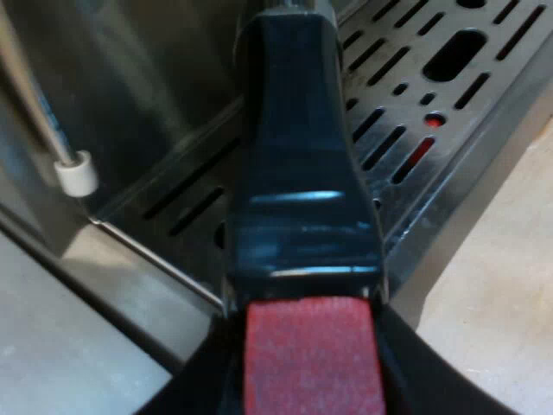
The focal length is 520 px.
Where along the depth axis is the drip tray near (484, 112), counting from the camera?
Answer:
roughly 267 mm
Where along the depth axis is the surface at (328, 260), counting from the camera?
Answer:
roughly 82 mm
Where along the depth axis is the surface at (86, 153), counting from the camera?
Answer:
roughly 213 mm
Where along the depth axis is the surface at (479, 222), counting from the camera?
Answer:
roughly 292 mm
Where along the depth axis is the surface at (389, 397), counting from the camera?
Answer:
roughly 83 mm
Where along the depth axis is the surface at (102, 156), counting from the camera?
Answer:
roughly 225 mm
